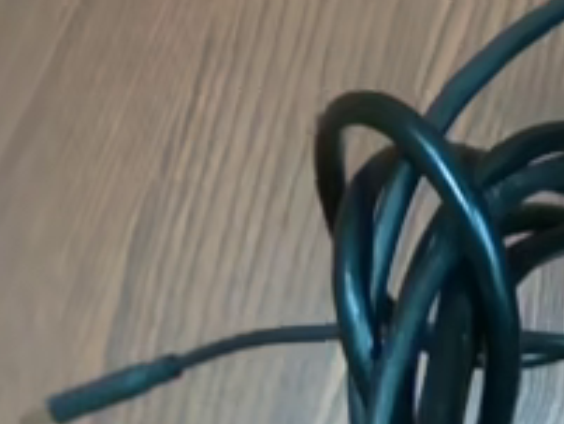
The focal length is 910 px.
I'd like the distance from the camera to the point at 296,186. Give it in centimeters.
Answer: 42.1 centimeters
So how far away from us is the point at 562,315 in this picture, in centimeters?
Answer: 34.3 centimeters
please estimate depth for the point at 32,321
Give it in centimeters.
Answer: 44.5 centimeters
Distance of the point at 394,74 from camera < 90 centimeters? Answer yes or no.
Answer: yes
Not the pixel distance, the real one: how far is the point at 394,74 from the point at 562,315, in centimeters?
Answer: 14.4 centimeters
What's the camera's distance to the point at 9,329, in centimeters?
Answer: 44.8 centimeters
